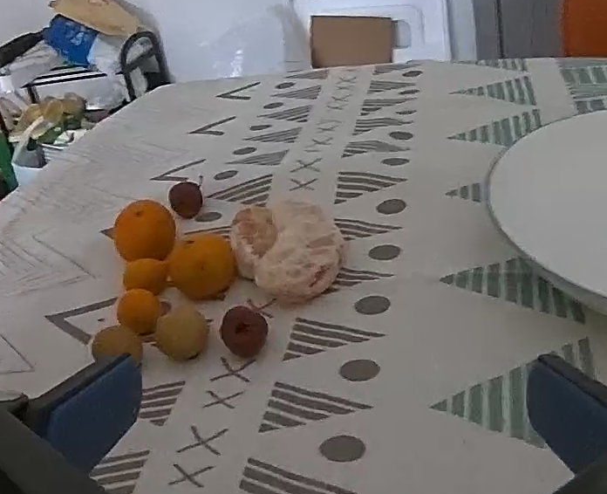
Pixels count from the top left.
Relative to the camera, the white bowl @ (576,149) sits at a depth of 384 mm.
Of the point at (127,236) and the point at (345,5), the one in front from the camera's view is the point at (127,236).
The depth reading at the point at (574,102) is 486 mm.
